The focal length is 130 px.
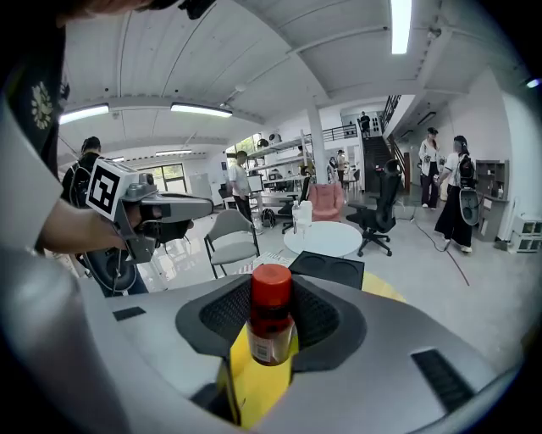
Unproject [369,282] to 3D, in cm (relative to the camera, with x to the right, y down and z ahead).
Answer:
(32.1, 22.7, 32.9)

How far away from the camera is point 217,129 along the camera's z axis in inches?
135.32

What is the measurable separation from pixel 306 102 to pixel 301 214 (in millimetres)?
3146

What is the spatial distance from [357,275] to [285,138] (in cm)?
879.7

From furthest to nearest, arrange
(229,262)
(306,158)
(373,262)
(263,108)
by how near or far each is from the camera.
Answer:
1. (263,108)
2. (306,158)
3. (373,262)
4. (229,262)

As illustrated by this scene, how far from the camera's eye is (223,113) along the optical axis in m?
2.070

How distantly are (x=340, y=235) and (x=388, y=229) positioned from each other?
3.521 ft

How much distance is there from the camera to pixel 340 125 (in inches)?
259.14

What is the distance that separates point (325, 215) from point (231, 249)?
160.1cm

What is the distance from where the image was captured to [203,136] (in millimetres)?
3683

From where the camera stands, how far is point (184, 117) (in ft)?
7.416

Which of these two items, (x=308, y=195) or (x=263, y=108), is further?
(x=263, y=108)

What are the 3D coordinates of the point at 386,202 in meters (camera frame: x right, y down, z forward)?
(1.311, -0.130, 1.170)

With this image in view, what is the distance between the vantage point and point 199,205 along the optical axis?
184 millimetres

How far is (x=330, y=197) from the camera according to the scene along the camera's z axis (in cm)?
237.2

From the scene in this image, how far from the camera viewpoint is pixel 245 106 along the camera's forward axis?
98.90 inches

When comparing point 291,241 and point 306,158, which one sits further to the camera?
point 306,158
